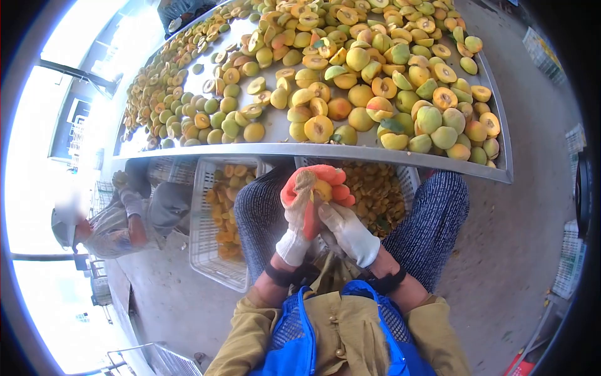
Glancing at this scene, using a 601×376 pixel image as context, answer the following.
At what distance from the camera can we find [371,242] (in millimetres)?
290

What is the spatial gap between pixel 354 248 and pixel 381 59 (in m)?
0.444

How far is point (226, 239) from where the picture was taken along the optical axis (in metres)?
0.888

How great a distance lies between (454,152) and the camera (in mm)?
294

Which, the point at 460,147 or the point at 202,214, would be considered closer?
the point at 460,147

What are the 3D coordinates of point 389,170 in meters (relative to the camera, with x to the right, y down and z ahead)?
(0.361, -0.098, 0.702)

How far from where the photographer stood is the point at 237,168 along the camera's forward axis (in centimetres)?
81.7

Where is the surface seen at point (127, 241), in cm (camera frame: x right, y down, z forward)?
(-70.5, 19.3, 53.8)

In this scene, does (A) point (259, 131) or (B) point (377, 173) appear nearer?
(A) point (259, 131)

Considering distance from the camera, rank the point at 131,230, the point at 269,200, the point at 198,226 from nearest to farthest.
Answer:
the point at 269,200, the point at 131,230, the point at 198,226

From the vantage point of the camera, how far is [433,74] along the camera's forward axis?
31.0 centimetres

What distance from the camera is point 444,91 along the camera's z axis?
11.07 inches

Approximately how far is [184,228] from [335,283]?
3.653ft

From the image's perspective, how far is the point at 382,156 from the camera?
0.342 meters

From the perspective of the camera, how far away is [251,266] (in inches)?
18.29

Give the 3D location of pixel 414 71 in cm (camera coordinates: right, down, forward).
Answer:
(26.5, -28.2, 31.3)

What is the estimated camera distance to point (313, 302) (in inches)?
11.99

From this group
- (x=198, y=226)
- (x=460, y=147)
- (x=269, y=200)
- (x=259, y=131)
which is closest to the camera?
(x=460, y=147)

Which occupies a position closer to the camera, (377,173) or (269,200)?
(269,200)

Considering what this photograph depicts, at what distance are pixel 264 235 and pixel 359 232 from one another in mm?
222

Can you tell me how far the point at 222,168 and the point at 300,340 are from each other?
0.840 metres

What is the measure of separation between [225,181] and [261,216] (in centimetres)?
55.5

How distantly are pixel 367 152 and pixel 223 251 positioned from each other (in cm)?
84.1
